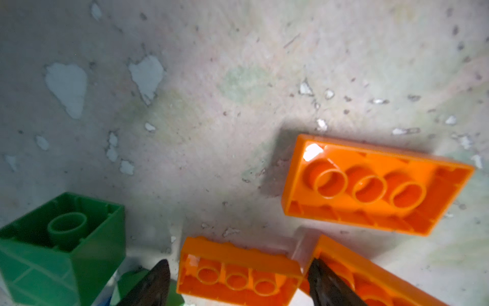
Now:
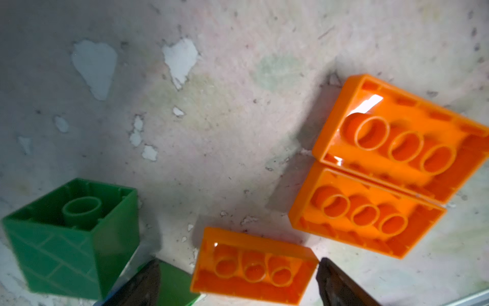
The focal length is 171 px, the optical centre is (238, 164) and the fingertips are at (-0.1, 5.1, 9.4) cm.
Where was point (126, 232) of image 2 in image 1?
[112, 246]
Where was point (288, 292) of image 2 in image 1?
[273, 301]
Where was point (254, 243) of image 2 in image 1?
[235, 256]
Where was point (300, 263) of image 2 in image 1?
[285, 277]
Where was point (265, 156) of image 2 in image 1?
[240, 168]
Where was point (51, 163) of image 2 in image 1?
[36, 180]
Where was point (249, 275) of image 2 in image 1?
[232, 283]
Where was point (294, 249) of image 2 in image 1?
[278, 264]
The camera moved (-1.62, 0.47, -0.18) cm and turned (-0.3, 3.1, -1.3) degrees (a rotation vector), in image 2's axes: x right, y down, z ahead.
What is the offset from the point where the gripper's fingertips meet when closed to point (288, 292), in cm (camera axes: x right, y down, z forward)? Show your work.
Same point in image 1: (273, 301)
Lens distortion: small
With the camera's turn undone = (273, 301) rotated by (0.3, -3.1, 1.3) degrees = (260, 299)
Shift in x = 260 − 288 = -28 px
Pixels from centre = 260 − 238 = 22 px
Depth = (focal length × move right − pixels from centre × move ahead) / shift = (171 × (-1.62) − 22 × (-0.18)) / (-28) = (-277.02 − (-3.96)) / (-28) = -273.06 / (-28) = 9.8 cm
Right of the camera ≈ 2.9 cm
Down from the camera ≈ 6.8 cm
Offset = (right, down, depth) − fingertips = (2.9, 6.8, 9.8) − (-0.1, 5.1, 9.4) = (3.0, 1.7, 0.4) cm
Would closing now pinch that exact spot? maybe
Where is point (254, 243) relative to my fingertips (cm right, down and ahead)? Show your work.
Same point in image 1: (235, 256)
Lens distortion: small
With the camera's turn undone = (235, 256) rotated by (0.3, -3.1, 1.3) degrees = (224, 255)
Shift in x = 224 − 254 = -30 px
Pixels from centre = 224 − 238 = -14 px
Depth = (focal length × move right − pixels from centre × move ahead) / shift = (171 × (-1.62) − (-14) × (-0.18)) / (-30) = (-277.02 − 2.52) / (-30) = -279.54 / (-30) = 9.3 cm
Right of the camera ≈ 0.9 cm
Down from the camera ≈ 4.0 cm
Offset = (right, down, depth) − fingertips = (0.9, 4.0, 9.3) − (-0.1, 5.1, 9.4) = (1.0, -1.1, -0.1) cm
Would closing now pinch that exact spot? yes
